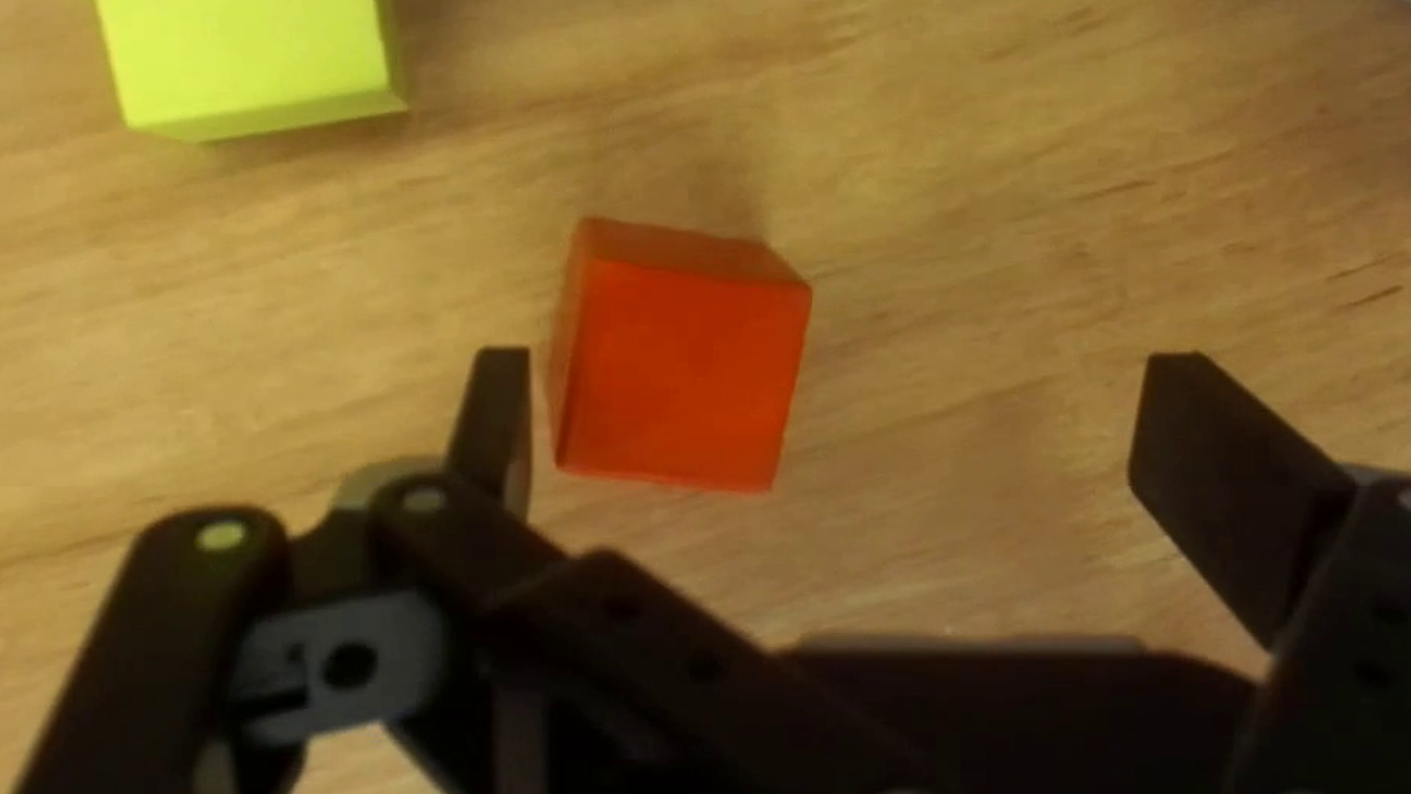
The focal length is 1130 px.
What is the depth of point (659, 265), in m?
0.159
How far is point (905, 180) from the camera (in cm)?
18.9
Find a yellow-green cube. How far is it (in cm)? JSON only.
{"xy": [245, 5], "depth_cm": 14.3}
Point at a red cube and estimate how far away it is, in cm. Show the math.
Pixel: (683, 367)
Edges: (657, 482), (695, 231)
Span in pixels = √((695 - 657)² + (482 - 231)²) = 254 px
Actual span ≈ 3.9 cm
Depth = focal length · actual span / span in pixels = 1130 · 3.9 / 254 = 17.4 cm
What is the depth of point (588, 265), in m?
0.158
